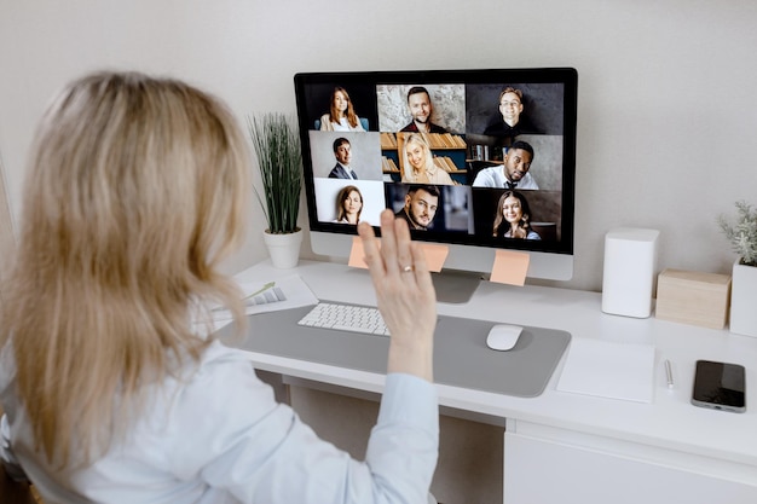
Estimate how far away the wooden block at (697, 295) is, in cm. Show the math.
Opposite edges: (656, 295), (729, 303)
Actual size parallel to the image plane ≈ 14.9 cm
Size in pixels = √((729 − 656)² + (303 − 295)²) = 73 px
Focal length ≈ 740 px
Distance from the camera = focal length × actual size / size in pixels = 740 × 14.9 / 73 = 151.0 cm
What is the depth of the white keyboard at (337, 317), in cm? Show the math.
Opposite edges: (298, 321), (389, 333)
Actual size parallel to the image plane ≈ 19.6 cm
Size in pixels = √((389 − 298)² + (333 − 321)²) = 92 px
Distance from the camera = focal length × actual size / size in pixels = 740 × 19.6 / 92 = 157.7 cm
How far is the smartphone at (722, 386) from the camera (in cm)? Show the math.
Opposite edges: (692, 386), (745, 386)
Actual size parallel to the image plane ≈ 8.9 cm
Size in pixels = 745 − 692 = 53 px
Distance from the camera = focal length × actual size / size in pixels = 740 × 8.9 / 53 = 124.3 cm
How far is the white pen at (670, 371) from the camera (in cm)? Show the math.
Opposite edges: (667, 359), (671, 388)
Actual size parallel to the image plane ≈ 5.1 cm
Size in pixels = √((671 − 667)² + (388 − 359)²) = 29 px
Distance from the camera = focal length × actual size / size in pixels = 740 × 5.1 / 29 = 130.1 cm
